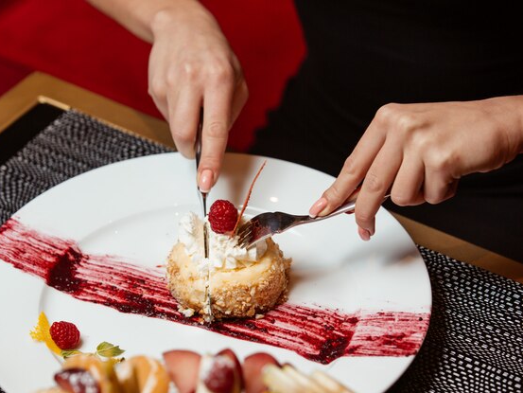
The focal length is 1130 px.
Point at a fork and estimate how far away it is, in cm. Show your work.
Pixel: (285, 222)
Endpoints: (237, 235), (389, 195)
Size in pixels = sqrt((389 - 237)^2 + (235 - 195)^2) = 157 px
Real size: about 10.6 cm
Distance from the camera = focal length * real size / size in pixels = 1130 * 10.6 / 157 = 76.3 cm
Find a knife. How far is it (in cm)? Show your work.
Pixel: (205, 228)
Endpoints: (201, 109), (209, 321)
Size in pixels = sqrt((209 - 201)^2 + (321 - 109)^2) = 212 px
Real size: about 15.1 cm
Distance from the camera = focal length * real size / size in pixels = 1130 * 15.1 / 212 = 80.5 cm
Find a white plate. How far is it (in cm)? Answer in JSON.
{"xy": [148, 237], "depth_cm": 82.0}
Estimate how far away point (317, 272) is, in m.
0.791
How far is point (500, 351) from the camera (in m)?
0.738
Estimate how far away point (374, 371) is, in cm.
68.7
